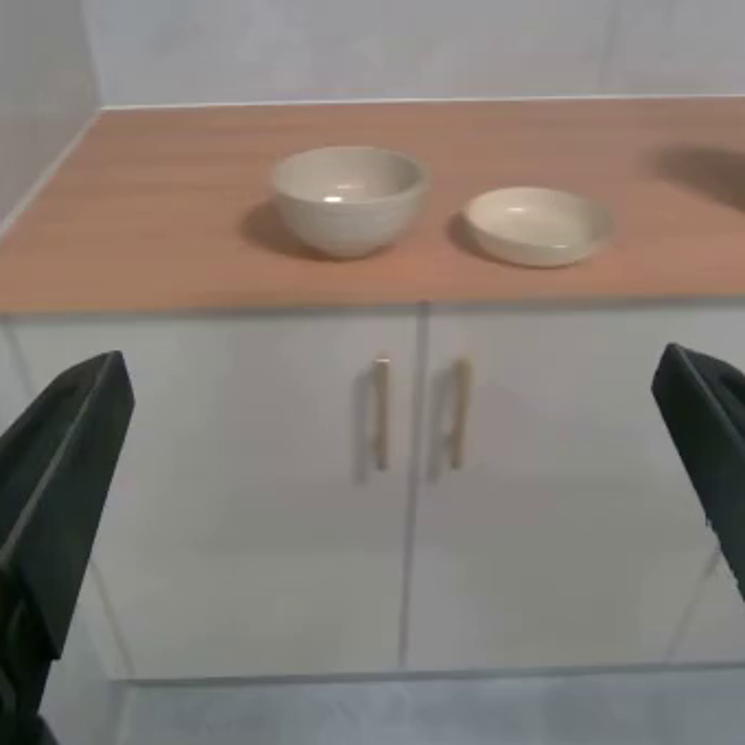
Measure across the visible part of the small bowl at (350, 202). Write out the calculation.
Real size ≈ 12.1 cm
Endpoints: (277, 202), (419, 202)
Apparent size = 419 - 277 = 142 px
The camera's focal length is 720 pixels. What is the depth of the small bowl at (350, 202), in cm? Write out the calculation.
Depth = focal length × real size / apparent size = 720 × 12.1 / 142 = 61.4 cm
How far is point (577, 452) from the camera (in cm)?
77.6
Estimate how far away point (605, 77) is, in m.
1.06
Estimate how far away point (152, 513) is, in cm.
80.3
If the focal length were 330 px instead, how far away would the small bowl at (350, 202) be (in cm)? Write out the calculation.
Depth = focal length × real size / apparent size = 330 × 12.1 / 142 = 28.1 cm
